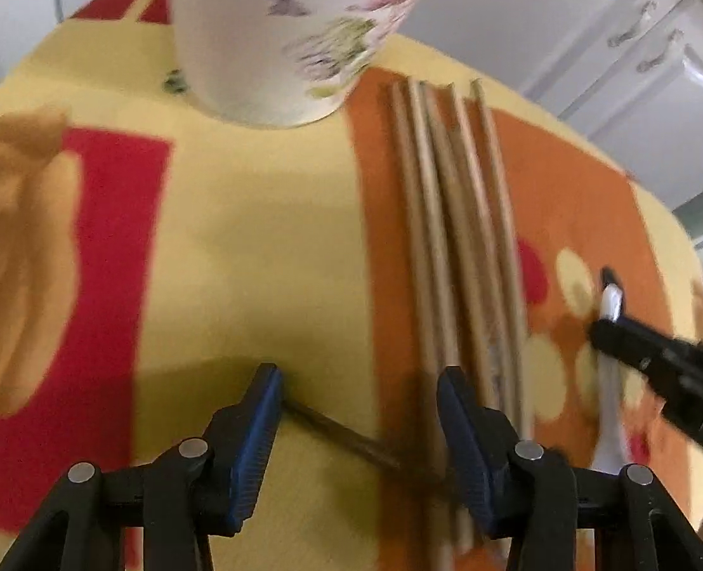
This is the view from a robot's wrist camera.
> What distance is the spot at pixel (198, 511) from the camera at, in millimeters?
64 mm
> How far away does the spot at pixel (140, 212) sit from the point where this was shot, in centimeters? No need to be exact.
13 cm
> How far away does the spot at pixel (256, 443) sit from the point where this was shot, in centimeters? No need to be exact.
9 cm
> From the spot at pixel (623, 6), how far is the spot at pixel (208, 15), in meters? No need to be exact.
0.56 m
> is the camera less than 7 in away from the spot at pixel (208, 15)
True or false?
true
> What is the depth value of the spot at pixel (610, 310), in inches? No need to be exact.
7 in
